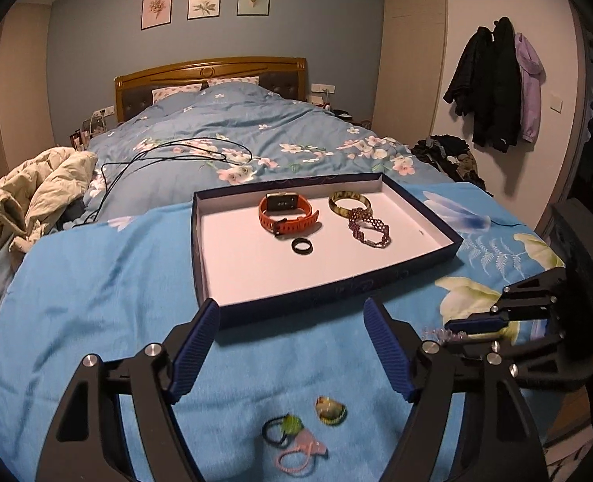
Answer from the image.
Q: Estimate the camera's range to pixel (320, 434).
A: 12.1 cm, roughly.
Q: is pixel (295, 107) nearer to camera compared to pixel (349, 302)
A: No.
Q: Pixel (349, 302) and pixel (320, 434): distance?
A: ~12.0 cm
